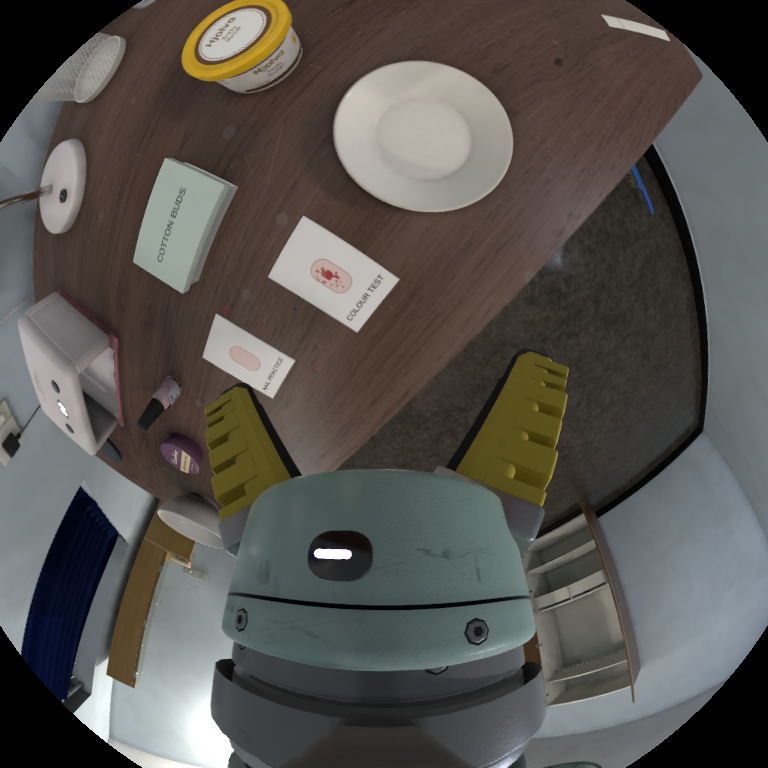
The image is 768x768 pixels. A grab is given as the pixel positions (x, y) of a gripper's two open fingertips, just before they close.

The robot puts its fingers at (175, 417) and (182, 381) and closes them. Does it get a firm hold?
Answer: No

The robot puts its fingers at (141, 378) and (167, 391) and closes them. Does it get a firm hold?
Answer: No

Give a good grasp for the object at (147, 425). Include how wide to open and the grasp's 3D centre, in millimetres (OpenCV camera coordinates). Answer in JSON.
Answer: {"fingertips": [[140, 399], [174, 412]], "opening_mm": 51, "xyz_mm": [-235, 23, 214]}

